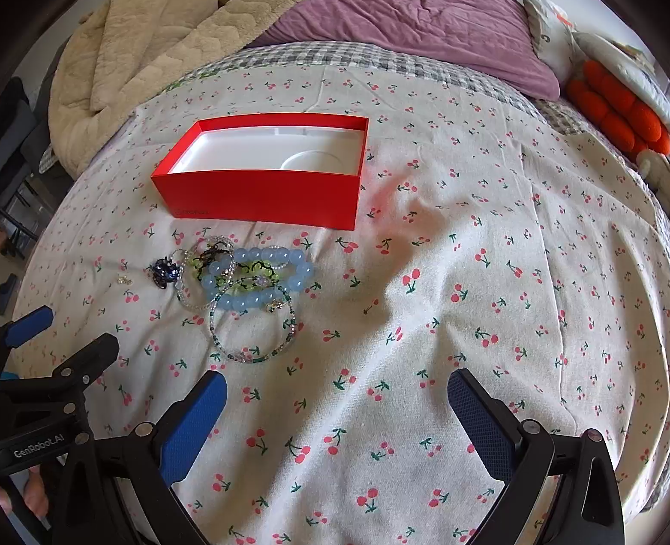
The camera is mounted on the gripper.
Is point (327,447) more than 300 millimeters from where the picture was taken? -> Nope
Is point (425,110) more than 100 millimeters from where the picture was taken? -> Yep
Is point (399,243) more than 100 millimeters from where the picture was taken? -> Yep
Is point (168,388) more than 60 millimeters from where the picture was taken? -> Yep
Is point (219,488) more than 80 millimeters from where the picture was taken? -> Yep
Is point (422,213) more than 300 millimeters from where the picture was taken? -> Nope
